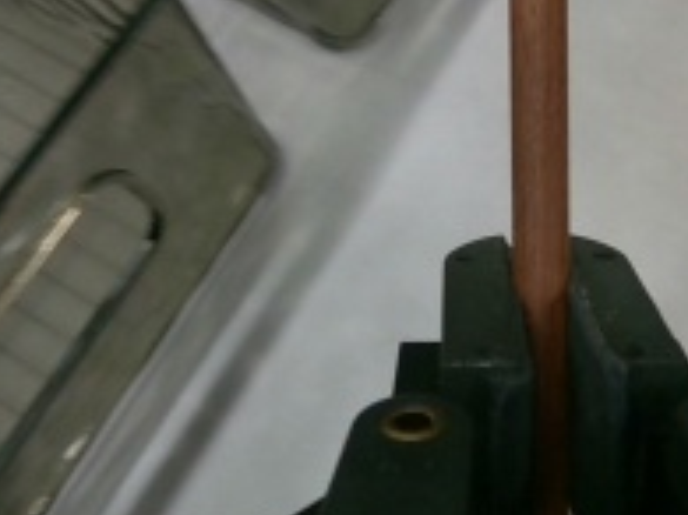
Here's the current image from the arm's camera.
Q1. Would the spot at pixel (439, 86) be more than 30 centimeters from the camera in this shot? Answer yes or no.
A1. no

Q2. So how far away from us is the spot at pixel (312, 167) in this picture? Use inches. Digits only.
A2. 8.1

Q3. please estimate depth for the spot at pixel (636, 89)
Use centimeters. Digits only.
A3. 19.2

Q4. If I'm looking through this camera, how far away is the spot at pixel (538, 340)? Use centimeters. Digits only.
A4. 8.9

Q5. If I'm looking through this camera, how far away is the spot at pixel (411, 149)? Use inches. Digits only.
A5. 7.9

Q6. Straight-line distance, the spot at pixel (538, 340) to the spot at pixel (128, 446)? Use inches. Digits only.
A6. 5.2

